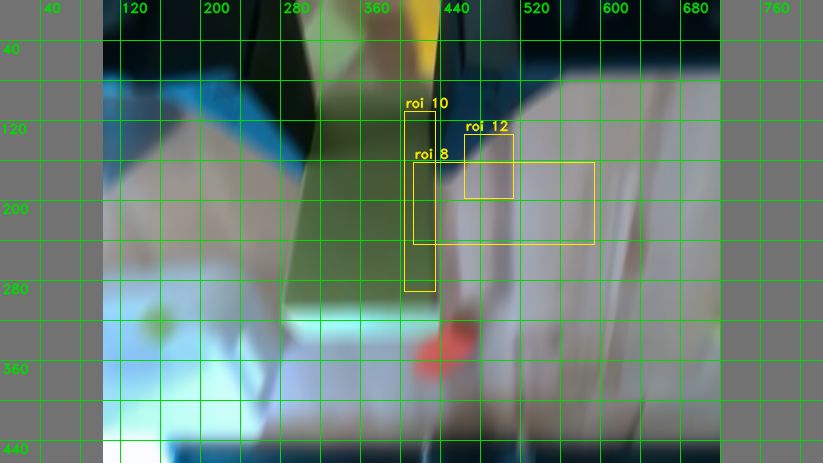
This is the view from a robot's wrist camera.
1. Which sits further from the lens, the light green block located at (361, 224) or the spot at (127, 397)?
the spot at (127, 397)
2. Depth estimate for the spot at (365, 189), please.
3.5 in
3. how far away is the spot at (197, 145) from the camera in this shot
12.2 in
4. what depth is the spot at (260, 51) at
2.7 in
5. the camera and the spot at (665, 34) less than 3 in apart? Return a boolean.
true
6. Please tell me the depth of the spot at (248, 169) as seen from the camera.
12.5 in
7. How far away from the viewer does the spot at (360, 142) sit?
3.8 in
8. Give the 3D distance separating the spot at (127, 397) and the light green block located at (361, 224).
18.2 in
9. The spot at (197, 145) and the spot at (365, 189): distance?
10.7 in
